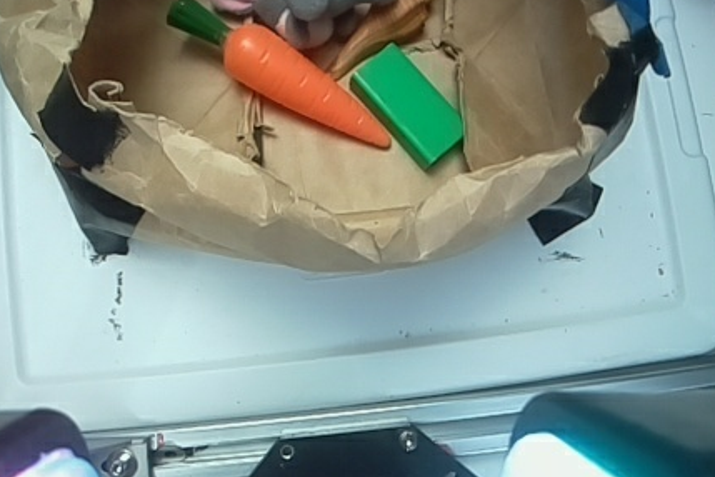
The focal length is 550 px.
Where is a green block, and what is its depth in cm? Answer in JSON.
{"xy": [410, 104], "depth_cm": 27.5}
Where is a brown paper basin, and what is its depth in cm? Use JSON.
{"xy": [279, 219], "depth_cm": 16.5}
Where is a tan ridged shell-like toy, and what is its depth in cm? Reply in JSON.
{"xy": [389, 17], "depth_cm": 27.6}
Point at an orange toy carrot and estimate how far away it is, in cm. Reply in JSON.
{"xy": [299, 79], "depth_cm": 26.9}
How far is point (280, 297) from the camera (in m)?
0.286
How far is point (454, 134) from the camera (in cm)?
27.3
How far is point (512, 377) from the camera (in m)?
0.277
